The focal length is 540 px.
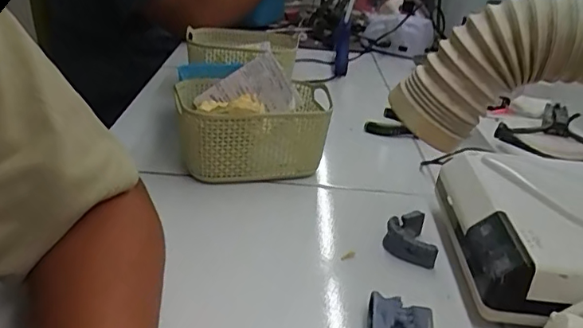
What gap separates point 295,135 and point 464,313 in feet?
0.776

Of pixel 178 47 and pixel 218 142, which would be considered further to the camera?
pixel 178 47

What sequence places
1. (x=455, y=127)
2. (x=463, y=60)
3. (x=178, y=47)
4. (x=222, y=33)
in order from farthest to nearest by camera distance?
(x=178, y=47) > (x=222, y=33) > (x=455, y=127) > (x=463, y=60)

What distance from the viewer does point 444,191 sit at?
0.504 metres

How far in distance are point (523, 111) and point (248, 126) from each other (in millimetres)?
350

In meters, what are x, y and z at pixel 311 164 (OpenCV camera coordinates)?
(0.021, 0.000, 0.582)

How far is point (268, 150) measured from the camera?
55.3 cm

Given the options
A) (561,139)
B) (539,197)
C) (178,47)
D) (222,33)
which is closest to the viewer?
(539,197)

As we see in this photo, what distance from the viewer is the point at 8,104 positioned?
11.41 inches

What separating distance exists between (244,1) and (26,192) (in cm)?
87.0

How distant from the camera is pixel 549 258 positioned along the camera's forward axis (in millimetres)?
384

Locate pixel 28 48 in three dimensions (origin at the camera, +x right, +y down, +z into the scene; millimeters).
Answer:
(-149, -65, 304)

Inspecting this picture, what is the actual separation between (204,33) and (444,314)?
0.508 m

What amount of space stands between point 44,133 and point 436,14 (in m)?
0.737

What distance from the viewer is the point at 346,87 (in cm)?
89.8

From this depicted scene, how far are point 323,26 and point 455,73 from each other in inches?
29.38

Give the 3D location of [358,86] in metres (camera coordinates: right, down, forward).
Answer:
(0.114, -0.132, 0.906)

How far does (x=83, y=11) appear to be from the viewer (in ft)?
3.359

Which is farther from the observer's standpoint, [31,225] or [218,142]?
[218,142]

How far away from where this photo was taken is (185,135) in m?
0.548

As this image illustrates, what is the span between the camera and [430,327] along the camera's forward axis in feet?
1.215

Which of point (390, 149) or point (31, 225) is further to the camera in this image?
point (390, 149)

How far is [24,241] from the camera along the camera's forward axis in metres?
0.320
